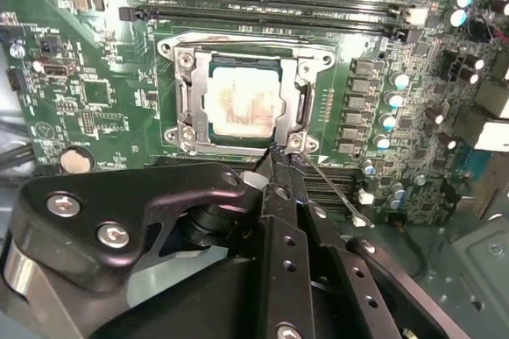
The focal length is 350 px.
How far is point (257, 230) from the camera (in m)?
0.10
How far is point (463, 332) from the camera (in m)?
0.09
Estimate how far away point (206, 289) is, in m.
0.07
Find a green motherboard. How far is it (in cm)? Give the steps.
Location: (137, 74)
Endpoints: (20, 101), (486, 101)
Size in pixels = 486 - 20 = 466 px
True size: about 28.8 cm
Depth = focal length * true size / size in pixels = 350 * 28.8 / 466 = 21.6 cm
